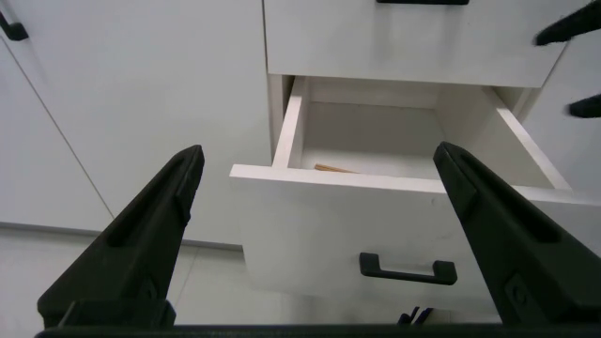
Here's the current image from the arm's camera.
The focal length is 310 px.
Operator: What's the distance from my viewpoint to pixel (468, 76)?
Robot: 400 mm.
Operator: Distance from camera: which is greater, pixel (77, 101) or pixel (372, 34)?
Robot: Pixel (77, 101).
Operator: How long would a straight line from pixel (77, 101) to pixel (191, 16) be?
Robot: 243 mm.
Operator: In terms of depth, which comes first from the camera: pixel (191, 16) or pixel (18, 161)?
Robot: Pixel (191, 16).
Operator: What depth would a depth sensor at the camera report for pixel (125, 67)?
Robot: 429 mm.
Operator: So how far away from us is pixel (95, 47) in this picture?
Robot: 415 mm.
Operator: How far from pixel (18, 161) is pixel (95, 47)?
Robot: 319 mm.
